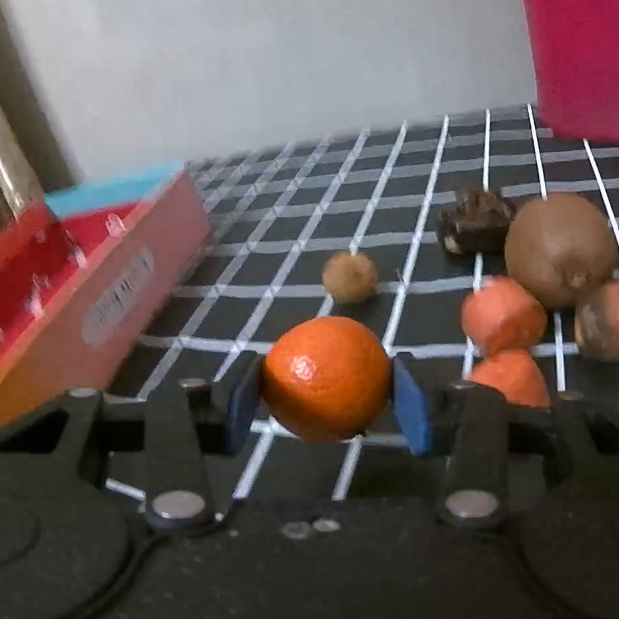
toward the mottled brownish fruit at [610, 321], the camera-relative depth direction for the small brown fruit at [350, 277]: closer
For the kiwi to get to the small brown fruit at [350, 277], it must be dragged across the image to the left.
Relative to the mottled brownish fruit at [610, 321], the small brown fruit at [350, 277] is on the left in the image.
